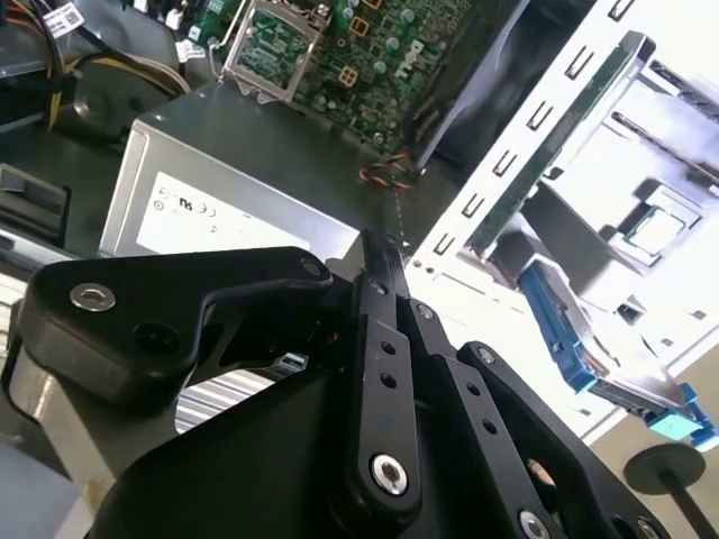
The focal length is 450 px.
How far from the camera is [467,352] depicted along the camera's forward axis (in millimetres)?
113

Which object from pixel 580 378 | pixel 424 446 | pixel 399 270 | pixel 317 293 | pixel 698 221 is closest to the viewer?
pixel 424 446

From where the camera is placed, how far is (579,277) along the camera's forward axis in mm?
259

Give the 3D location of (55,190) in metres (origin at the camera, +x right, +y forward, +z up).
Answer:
(-0.146, 0.211, 0.038)

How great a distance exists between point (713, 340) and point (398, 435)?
1.721 feet

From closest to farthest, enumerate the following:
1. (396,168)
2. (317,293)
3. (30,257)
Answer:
(317,293), (30,257), (396,168)

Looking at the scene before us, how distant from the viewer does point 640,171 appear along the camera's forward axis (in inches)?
13.84

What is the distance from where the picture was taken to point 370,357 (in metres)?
0.085

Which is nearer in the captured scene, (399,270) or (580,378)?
(399,270)

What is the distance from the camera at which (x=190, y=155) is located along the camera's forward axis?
0.201 meters

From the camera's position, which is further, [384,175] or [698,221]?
[698,221]

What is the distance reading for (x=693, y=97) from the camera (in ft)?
1.045

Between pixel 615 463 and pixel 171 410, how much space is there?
2.405 metres

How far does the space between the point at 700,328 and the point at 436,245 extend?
15.76 inches

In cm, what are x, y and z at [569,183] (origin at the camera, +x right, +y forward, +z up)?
(17.1, 35.9, 6.9)

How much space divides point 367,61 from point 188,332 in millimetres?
286

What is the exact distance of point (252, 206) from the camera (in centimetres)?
21.3

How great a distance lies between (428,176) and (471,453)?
8.60 inches

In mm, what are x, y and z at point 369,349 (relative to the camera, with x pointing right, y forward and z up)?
(2, 87, -16)

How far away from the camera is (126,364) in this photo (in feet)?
0.208

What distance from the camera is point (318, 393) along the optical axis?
81 millimetres

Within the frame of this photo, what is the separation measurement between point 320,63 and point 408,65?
0.202 feet

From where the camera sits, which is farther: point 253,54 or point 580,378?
point 253,54
